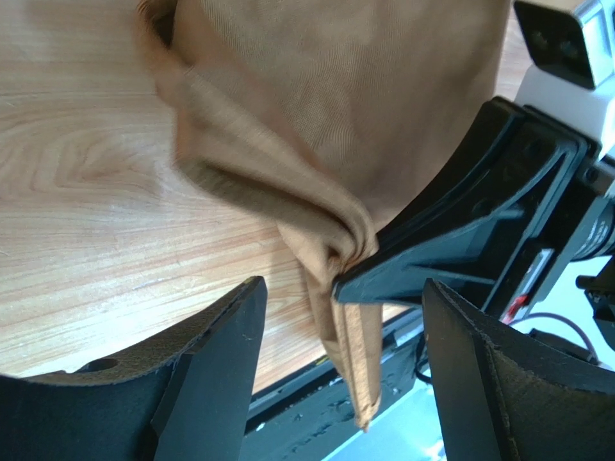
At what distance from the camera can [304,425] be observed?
35.3cm

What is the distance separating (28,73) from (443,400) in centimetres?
15.0

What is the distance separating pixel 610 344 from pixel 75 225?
31.0 centimetres

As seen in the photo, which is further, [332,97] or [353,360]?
[353,360]

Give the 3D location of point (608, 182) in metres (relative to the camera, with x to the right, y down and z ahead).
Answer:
(0.125, -0.020, 0.161)

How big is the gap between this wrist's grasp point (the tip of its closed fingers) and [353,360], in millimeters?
102

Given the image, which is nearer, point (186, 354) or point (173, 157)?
point (186, 354)

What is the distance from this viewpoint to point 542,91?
19.2 cm

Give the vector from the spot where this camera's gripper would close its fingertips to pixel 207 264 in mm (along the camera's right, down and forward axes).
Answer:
(-60, -4, 54)

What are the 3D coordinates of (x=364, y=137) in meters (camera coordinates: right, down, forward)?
(0.032, -0.051, 0.229)

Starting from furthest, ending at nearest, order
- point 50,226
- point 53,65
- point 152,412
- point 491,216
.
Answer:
point 491,216
point 50,226
point 53,65
point 152,412

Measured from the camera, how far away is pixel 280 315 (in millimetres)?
260

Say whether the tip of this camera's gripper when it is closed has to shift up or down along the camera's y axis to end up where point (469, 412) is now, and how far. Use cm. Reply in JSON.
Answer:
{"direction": "down", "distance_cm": 2.0}

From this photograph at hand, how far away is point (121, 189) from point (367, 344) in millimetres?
149

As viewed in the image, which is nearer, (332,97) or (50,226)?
(50,226)

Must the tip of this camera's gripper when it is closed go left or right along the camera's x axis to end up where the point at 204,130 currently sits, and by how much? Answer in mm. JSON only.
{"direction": "left", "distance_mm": 49}

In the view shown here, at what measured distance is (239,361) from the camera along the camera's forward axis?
112 millimetres

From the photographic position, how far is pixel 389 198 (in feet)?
0.879

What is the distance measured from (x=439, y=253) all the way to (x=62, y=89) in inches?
6.38

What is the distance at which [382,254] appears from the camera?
0.649 ft

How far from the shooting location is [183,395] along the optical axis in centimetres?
7.6

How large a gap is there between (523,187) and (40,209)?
7.22 inches

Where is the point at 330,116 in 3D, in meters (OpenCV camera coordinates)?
(0.012, -0.057, 0.207)

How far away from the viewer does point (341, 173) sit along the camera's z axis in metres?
0.231

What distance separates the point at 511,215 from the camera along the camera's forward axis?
0.184m

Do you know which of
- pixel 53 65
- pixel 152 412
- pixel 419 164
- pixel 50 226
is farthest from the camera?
pixel 419 164
